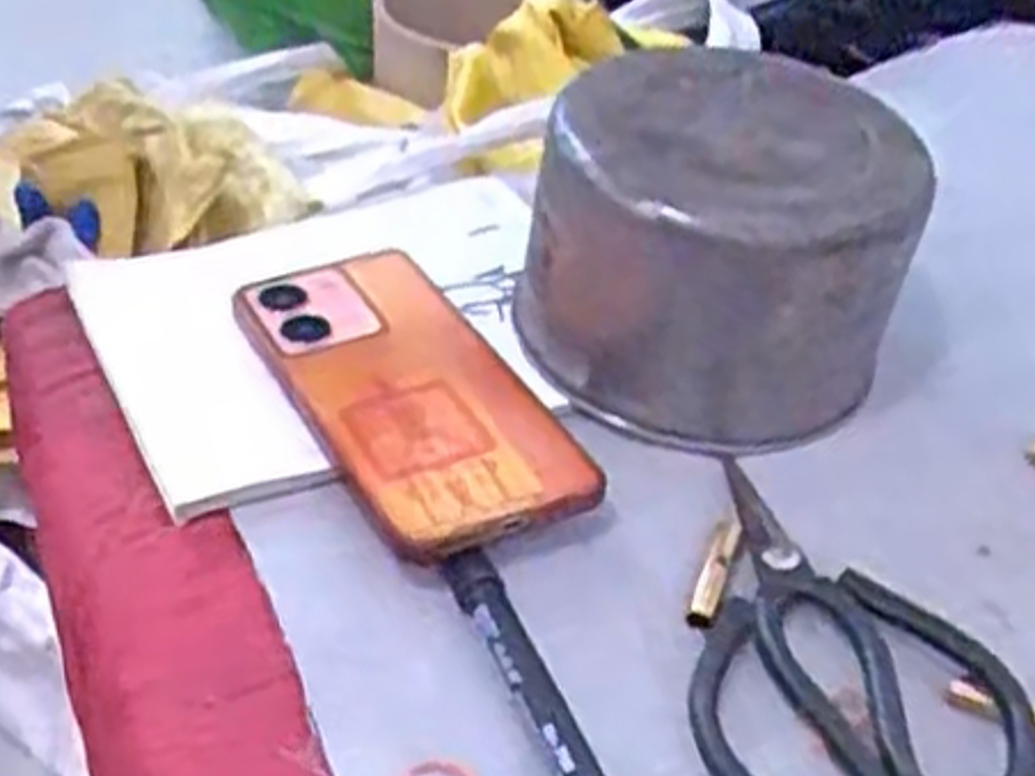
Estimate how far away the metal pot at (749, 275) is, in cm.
54.5
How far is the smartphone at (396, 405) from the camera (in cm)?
54.0
